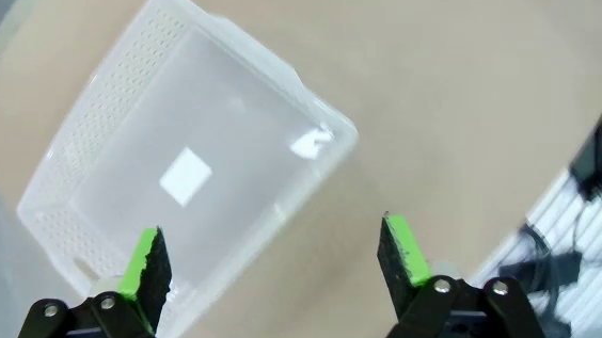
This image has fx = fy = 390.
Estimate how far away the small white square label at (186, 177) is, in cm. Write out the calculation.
Actual size ≈ 3.8 cm
Endpoints: (171, 165), (199, 188)
Size in the image = sqrt((199 - 171)^2 + (188 - 165)^2) = 36 px
Depth = focal length * actual size / size in the image = 390 * 3.8 / 36 = 41.2 cm
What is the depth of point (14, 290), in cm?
141.8
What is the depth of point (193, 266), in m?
0.382
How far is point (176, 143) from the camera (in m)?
0.389
